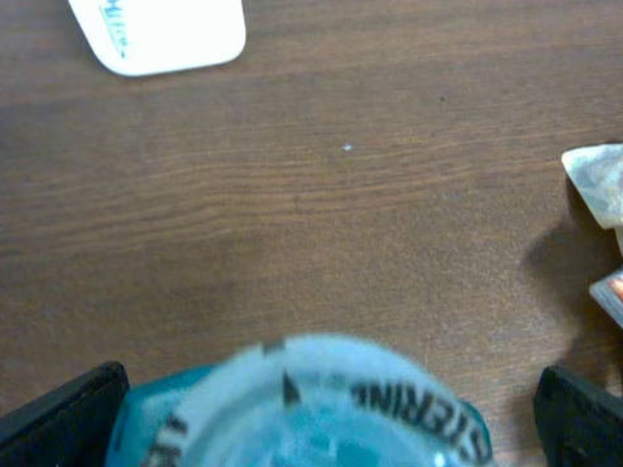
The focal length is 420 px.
Who is nearer to the camera, the spot at pixel (543, 94) or the spot at pixel (249, 251)? Answer in a sentence.
The spot at pixel (249, 251) is closer.
How far apart are the spot at pixel (571, 64) and the spot at pixel (134, 352) in real space, point to point? Roughly is fine. Tell me briefly.
Roughly 33 cm.
Camera-to-spot at pixel (422, 201) range? Roughly is fine. Answer in a sentence.
The camera is 24 cm from the spot at pixel (422, 201).
Quick one: depth of the spot at pixel (133, 91)? Roughly is fine. Answer in a sentence.
It's roughly 27 cm from the lens.
Camera-wise, the spot at pixel (345, 34) or the spot at pixel (134, 352), which is closer? Answer in a sentence.
It's the spot at pixel (134, 352).
how far away is the spot at pixel (571, 64) from the camera in this shot
Roughly is fine. Tell me briefly.
28 cm, roughly.
Distance, the spot at pixel (543, 94) to the spot at pixel (133, 91)? Roughly is fine. Tell me briefly.
Around 27 cm, point to point.
